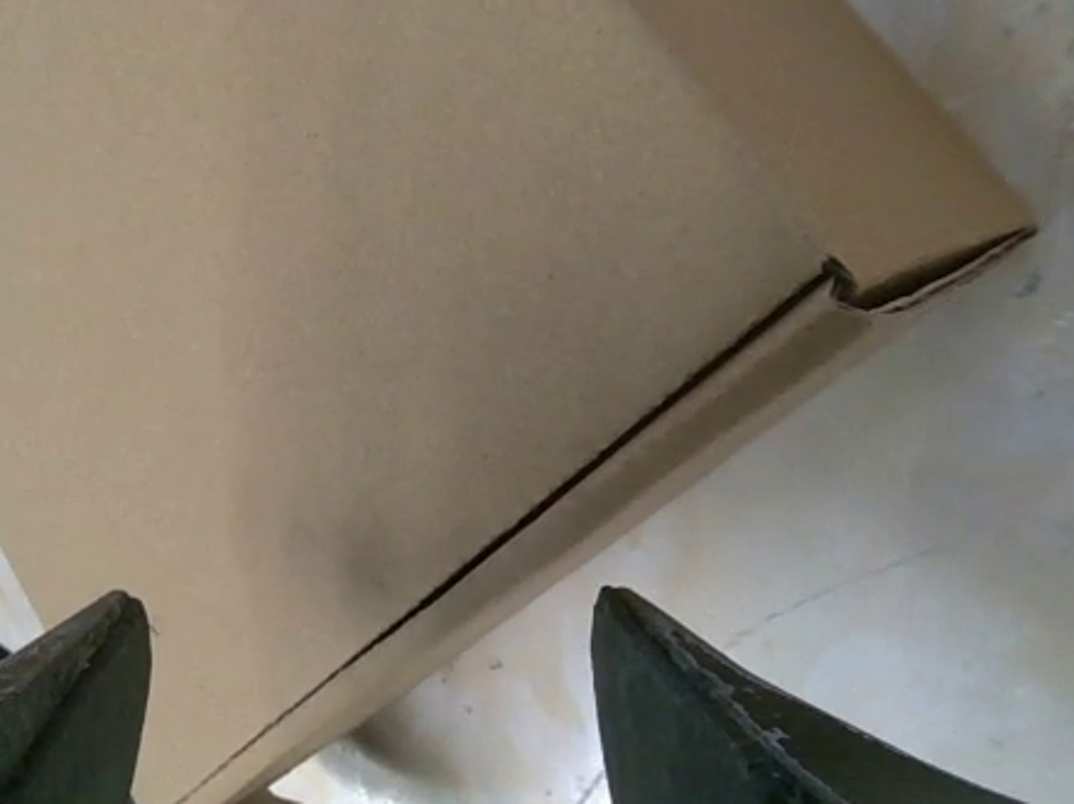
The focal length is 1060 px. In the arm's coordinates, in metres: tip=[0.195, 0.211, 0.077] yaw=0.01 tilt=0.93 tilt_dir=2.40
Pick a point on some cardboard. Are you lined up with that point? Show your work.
Cardboard: pixel (386, 187)
Where the gripper would land if it went straight down: (388, 601)
Error right in the image ~ 0.002 m
Error up in the image ~ 0.057 m
Image right, in the arm's axes = (cos(yaw), sin(yaw)) = (cos(0.01), sin(0.01)) = (1.000, 0.010)
Image up, in the arm's axes = (-sin(yaw), cos(yaw)) = (-0.010, 1.000)
Move = error right * image right + error up * image up = 0.002 * (1.000, 0.010) + 0.057 * (-0.010, 1.000) = (0.001, 0.057) m
New position = tip + move = (0.195, 0.211) + (0.001, 0.057) = (0.196, 0.268) m
Distance to move = sqrt(0.001**2 + 0.057**2) = 0.057 m
Lined up (within 0.02 m)? 0.057 >= 0.02, so no
